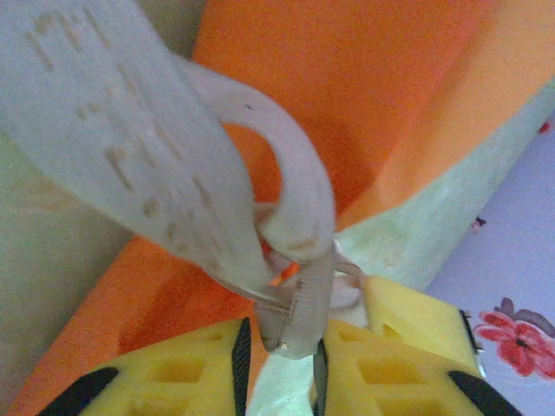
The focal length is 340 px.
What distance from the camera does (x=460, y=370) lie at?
0.208ft

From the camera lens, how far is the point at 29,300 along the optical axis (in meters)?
0.110

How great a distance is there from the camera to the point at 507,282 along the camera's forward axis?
503 millimetres

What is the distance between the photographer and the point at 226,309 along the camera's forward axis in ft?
0.348

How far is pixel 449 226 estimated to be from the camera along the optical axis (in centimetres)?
41.8

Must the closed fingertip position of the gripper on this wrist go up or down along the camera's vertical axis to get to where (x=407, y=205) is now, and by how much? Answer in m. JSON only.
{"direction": "up", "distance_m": 0.031}

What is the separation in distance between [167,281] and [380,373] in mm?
63

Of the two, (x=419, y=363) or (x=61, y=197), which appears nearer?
(x=419, y=363)

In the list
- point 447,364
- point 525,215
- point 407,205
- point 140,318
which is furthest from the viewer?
point 525,215

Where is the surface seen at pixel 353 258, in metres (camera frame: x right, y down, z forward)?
(0.060, 0.040, 0.269)

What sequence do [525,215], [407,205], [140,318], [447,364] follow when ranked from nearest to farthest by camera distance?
[447,364] < [140,318] < [407,205] < [525,215]

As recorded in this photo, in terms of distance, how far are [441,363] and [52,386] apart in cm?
10.4

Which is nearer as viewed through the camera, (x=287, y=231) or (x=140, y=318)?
(x=287, y=231)

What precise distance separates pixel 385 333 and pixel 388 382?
0.029 metres

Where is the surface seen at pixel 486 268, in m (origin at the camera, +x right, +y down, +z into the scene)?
(0.322, 0.093, 0.521)

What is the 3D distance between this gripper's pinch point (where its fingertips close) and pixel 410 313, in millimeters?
39

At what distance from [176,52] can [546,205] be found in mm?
579

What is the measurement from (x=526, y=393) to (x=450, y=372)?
55.8 cm

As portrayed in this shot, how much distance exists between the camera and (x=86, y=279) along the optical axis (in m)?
0.121

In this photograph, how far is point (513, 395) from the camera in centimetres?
47.3

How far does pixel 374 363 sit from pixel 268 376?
23.5 centimetres

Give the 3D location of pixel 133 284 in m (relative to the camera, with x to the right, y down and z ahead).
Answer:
(-0.042, 0.022, 0.099)

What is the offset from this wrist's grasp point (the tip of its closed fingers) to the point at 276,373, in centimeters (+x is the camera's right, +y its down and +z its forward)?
(-0.2, 11.1, 19.3)

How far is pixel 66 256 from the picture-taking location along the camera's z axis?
0.111m

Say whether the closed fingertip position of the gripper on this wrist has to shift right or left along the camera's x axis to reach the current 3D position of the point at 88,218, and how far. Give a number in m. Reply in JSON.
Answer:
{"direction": "left", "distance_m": 0.063}

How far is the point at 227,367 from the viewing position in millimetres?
65

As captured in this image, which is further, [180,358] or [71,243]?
[71,243]
